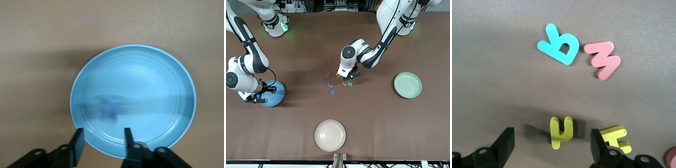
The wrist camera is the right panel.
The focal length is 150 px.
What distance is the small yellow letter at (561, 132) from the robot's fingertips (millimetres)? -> 13 millimetres
